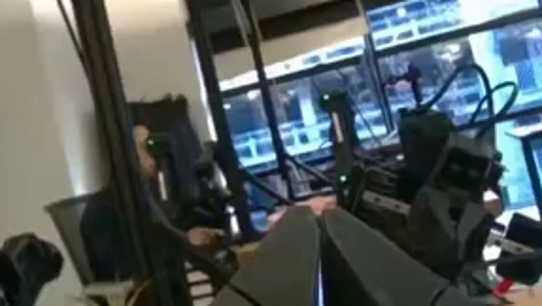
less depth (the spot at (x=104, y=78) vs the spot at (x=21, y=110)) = the spot at (x=104, y=78)
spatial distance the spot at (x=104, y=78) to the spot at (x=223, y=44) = 11ft
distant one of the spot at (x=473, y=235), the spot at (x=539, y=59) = the spot at (x=539, y=59)
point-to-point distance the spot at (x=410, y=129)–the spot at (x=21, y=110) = 11ft
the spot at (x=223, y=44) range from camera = 14ft
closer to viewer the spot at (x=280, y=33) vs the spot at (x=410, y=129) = the spot at (x=410, y=129)
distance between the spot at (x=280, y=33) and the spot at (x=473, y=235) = 13ft
